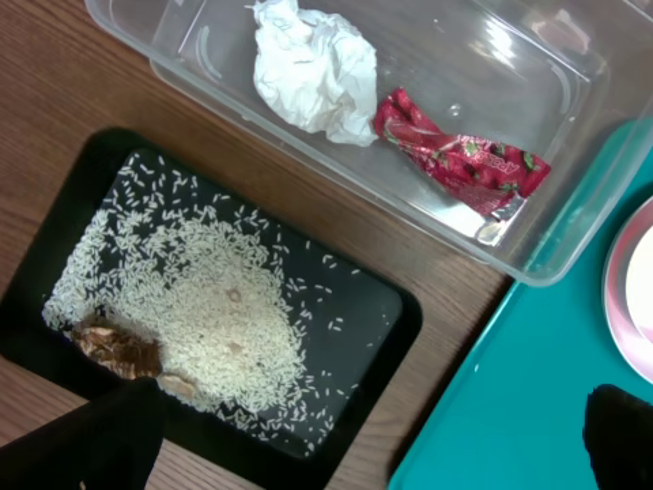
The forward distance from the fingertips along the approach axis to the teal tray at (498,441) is 19.6 centimeters.
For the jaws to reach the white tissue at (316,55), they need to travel 4.2 centimeters left, 5.7 centimeters up and 26.1 centimeters forward.
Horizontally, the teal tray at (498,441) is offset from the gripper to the right.
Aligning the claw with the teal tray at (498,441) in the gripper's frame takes 10.4 centimeters right and 24.6 centimeters down.
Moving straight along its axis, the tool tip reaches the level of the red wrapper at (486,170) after 23.0 centimeters.
